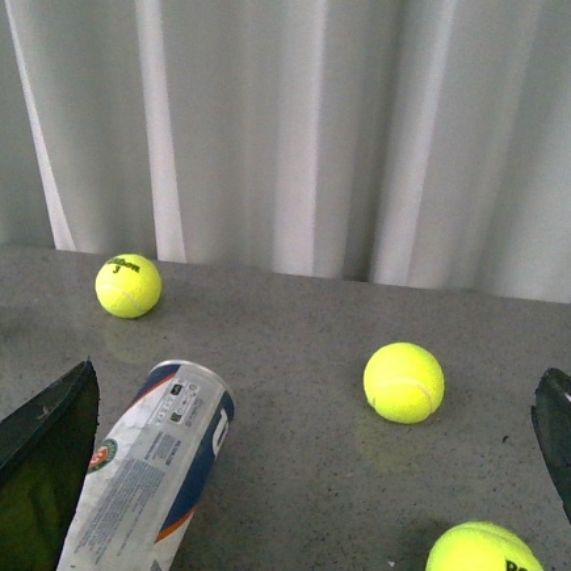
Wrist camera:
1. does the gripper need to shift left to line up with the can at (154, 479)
Yes
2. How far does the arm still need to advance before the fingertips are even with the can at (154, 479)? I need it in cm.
12.7 centimeters
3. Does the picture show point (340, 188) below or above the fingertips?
Above
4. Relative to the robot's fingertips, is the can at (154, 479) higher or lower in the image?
Lower
